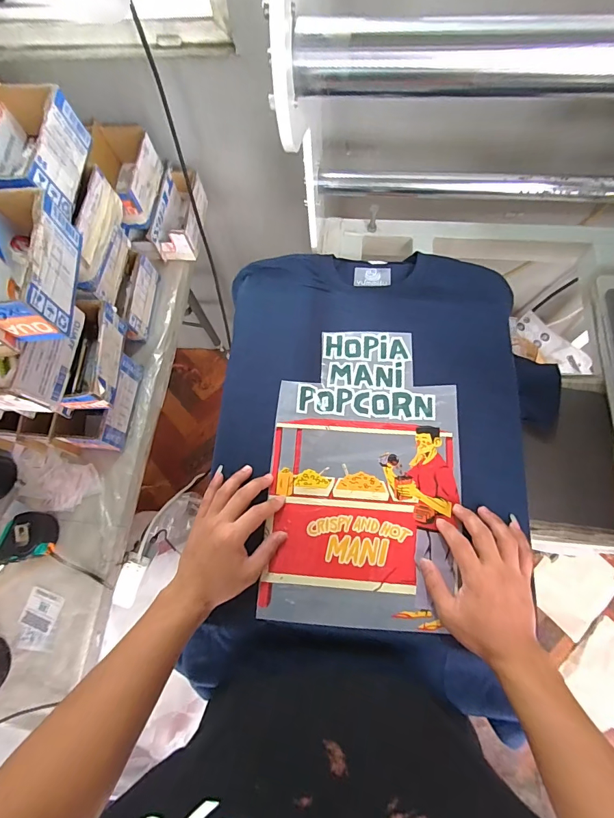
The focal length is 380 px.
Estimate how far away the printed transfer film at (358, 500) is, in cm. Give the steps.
Edge pixels: (374, 331), (355, 628)
Actual span ≈ 39.8 cm
Span in pixels = √((374 − 355)² + (628 − 331)²) = 298 px
Distance = focal length × actual span / span in pixels = 380 × 39.8 / 298 = 50.8 cm
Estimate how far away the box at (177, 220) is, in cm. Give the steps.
Edge pixels: (179, 170), (164, 261)
Actual span ≈ 18.8 cm
Span in pixels = √((179 − 164)² + (261 − 170)²) = 92 px
Distance = focal length × actual span / span in pixels = 380 × 18.8 / 92 = 77.7 cm
